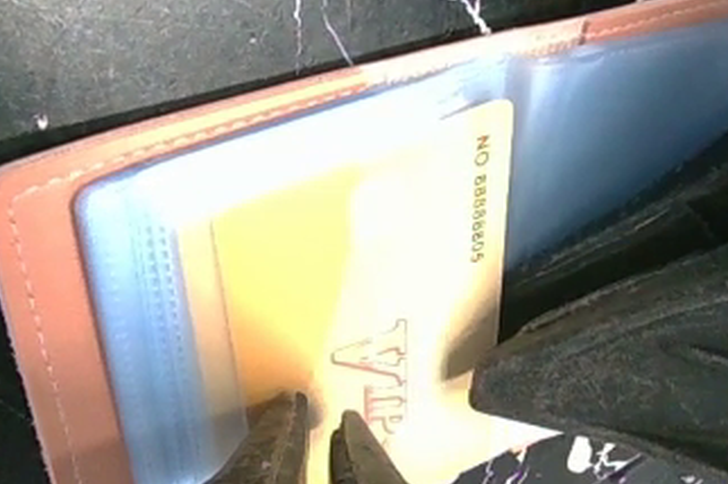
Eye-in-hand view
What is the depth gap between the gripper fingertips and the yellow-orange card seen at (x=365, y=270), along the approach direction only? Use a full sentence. Only counting the approach direction, the yellow-orange card seen at (x=365, y=270) is forward of the fingertip plane by 0.6 in.
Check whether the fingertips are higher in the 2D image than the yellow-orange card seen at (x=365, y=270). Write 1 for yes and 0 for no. 0.
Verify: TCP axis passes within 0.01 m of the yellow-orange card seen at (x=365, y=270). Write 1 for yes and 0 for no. 0
